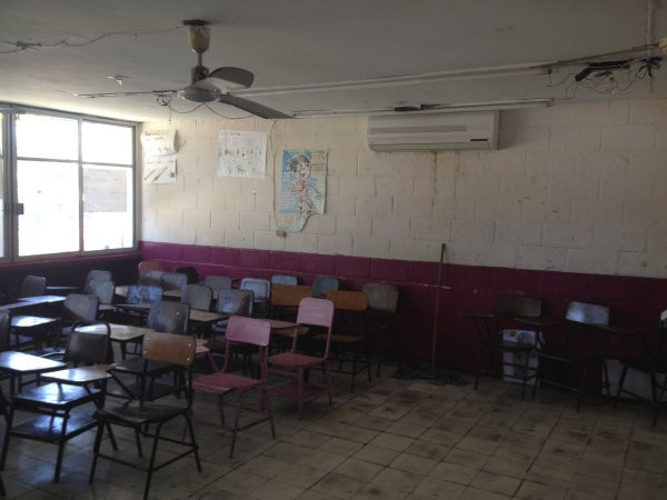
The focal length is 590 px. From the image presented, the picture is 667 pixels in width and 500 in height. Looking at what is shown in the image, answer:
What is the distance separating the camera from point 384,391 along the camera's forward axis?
5.85 m

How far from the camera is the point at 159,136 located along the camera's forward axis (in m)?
8.39

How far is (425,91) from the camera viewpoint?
552cm

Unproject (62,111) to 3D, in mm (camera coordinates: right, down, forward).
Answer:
(-3473, -1776, 7574)

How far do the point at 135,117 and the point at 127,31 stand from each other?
173 inches

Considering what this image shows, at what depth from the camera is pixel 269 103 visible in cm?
655

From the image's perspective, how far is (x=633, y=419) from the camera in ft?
17.1

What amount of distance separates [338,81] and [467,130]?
164 centimetres

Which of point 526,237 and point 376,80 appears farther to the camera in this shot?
point 526,237

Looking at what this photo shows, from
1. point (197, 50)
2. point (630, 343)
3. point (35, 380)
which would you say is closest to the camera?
point (197, 50)

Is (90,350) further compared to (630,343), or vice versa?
(630,343)

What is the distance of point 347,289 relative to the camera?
7.14m

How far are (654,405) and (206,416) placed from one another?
409cm

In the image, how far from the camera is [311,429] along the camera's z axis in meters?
4.78

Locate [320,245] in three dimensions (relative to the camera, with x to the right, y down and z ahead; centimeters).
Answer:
(-16, -6, 734)

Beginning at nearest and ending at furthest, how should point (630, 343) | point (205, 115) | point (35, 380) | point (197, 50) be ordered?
1. point (197, 50)
2. point (35, 380)
3. point (630, 343)
4. point (205, 115)

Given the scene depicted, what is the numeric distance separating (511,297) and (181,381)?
341 cm

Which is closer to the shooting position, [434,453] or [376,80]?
[434,453]

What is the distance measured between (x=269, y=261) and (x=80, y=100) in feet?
9.61

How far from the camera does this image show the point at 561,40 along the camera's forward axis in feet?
12.6

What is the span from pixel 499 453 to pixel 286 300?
9.50ft

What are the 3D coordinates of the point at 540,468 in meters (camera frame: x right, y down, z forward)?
(1.46, 1.54, 4.16)

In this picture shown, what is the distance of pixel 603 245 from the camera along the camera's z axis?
19.4 feet
